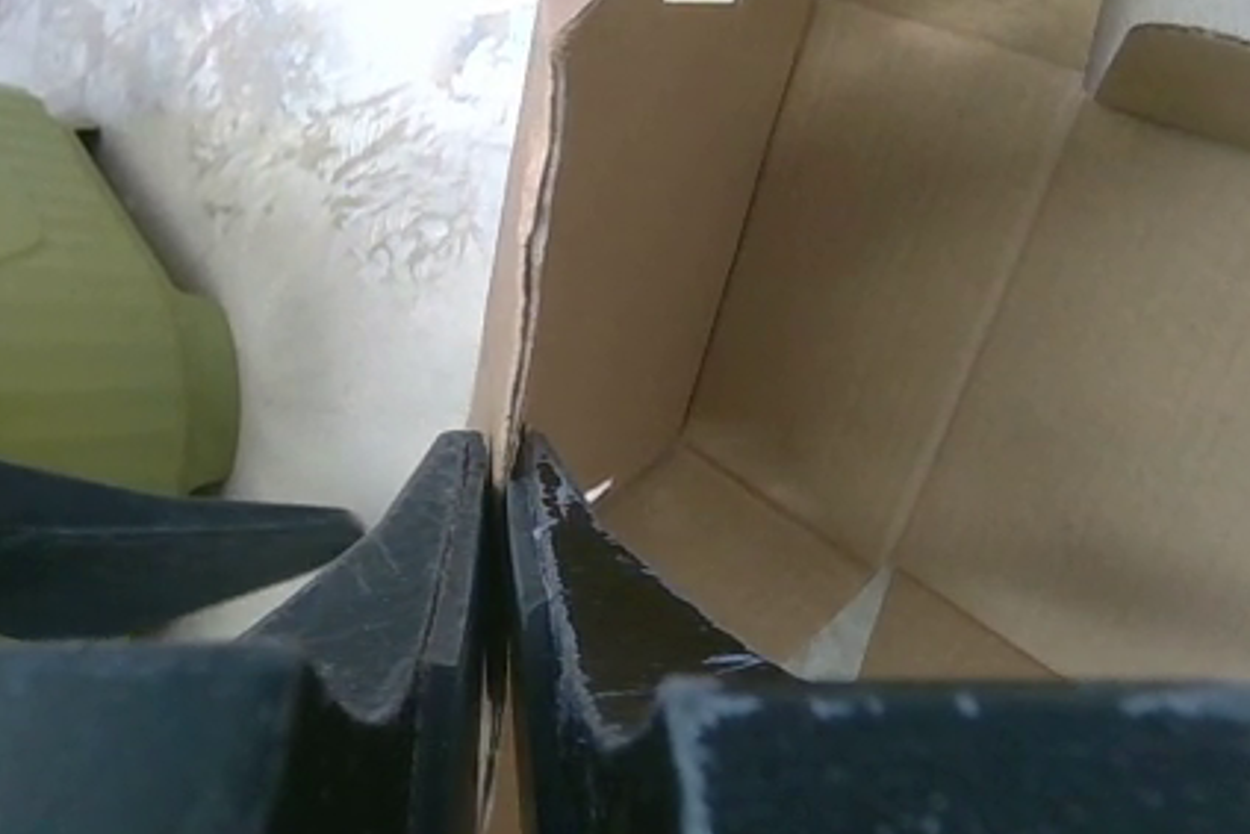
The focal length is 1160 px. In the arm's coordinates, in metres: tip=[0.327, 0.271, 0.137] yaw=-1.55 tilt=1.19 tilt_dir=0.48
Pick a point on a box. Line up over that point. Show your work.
Box: pixel (971, 358)
Where the gripper would land: (944, 451)
Offset right in the image ≈ 0.007 m
Offset up in the image ≈ 0.018 m
Image right, in the arm's axes = (cos(yaw), sin(yaw)) = (cos(-1.55), sin(-1.55)) = (0.021, -1.000)
Image up, in the arm's axes = (-sin(yaw), cos(yaw)) = (1.000, 0.021)
Move = offset right * image right + offset up * image up = 0.007 * (0.021, -1.000) + 0.018 * (1.000, 0.021) = (0.018, -0.007) m
Goal = tip + move = (0.327, 0.271) + (0.018, -0.007) = (0.345, 0.264) m
Length of the move = sqrt(0.018^2 + (-0.007)^2) = 0.019 m
Lined up to begin with (within 0.02 m)? 0.019 < 0.02, so yes
